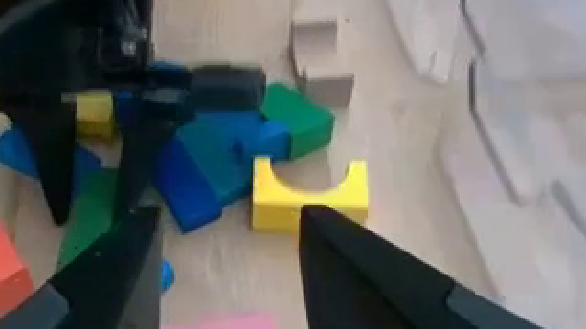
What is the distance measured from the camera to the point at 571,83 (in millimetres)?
429

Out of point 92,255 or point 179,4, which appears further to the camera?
point 179,4

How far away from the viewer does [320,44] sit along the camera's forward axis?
1.369ft

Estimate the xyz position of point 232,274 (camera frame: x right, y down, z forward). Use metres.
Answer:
(-0.034, 0.059, 0.339)

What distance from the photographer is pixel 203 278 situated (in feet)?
1.106

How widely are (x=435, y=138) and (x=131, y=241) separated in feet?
1.089

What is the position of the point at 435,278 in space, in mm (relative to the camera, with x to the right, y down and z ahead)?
(17, 14, 82)

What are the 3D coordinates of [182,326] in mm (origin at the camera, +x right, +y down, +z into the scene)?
(-57, 83, 320)

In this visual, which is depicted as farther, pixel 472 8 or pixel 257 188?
pixel 472 8

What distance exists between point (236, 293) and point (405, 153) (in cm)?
13.4

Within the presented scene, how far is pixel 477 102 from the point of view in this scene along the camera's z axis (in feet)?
1.365

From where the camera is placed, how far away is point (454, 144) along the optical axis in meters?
0.396

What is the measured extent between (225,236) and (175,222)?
0.097 feet

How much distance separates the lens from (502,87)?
0.425 meters

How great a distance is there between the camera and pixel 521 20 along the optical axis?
0.462 metres

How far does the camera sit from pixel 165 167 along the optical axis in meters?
0.359

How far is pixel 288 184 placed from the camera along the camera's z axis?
1.223ft

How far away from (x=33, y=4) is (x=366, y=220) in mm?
212

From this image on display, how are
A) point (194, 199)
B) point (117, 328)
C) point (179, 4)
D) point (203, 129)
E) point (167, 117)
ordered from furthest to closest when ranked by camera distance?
point (179, 4) → point (203, 129) → point (194, 199) → point (167, 117) → point (117, 328)

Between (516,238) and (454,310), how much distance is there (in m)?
0.305

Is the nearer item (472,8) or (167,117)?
(167,117)

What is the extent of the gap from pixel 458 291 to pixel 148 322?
40 mm

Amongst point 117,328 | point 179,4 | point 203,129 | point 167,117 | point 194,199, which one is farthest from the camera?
point 179,4
